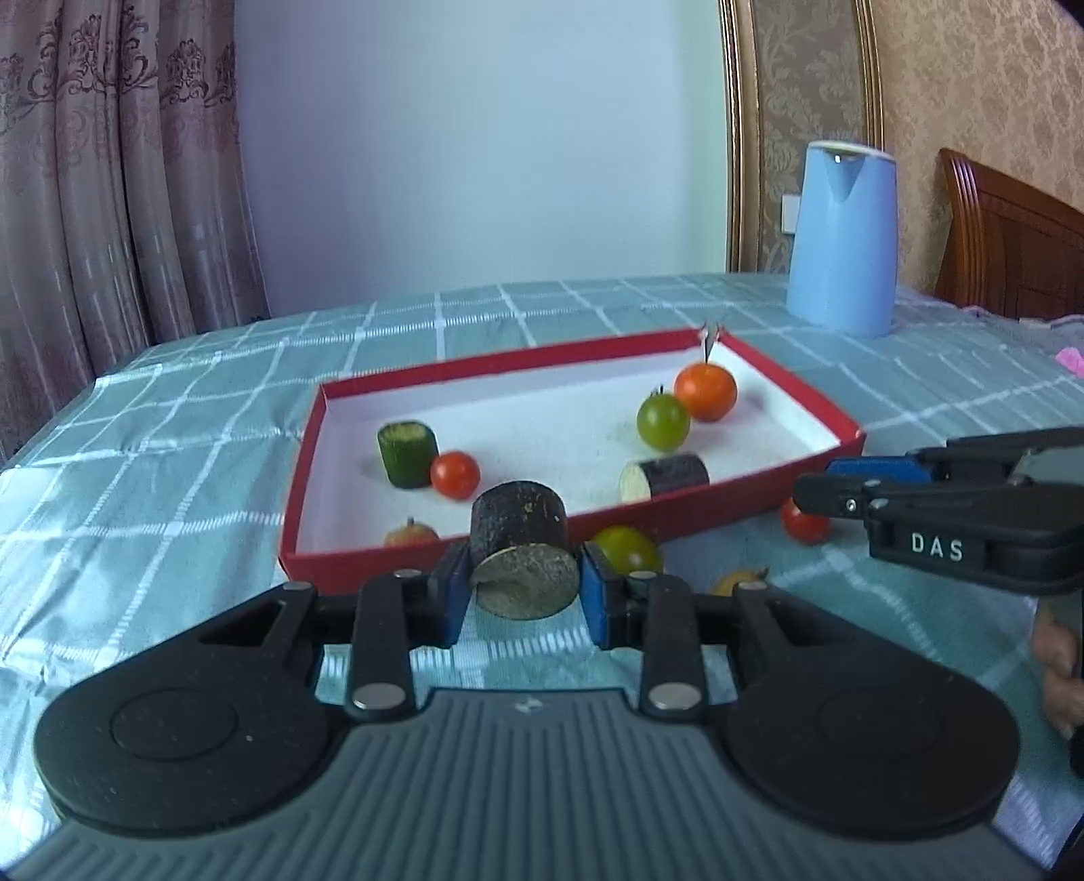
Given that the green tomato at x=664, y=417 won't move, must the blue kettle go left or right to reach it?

left

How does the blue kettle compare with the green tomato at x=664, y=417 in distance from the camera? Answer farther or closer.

farther

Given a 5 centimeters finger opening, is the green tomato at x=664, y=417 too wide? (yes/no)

no

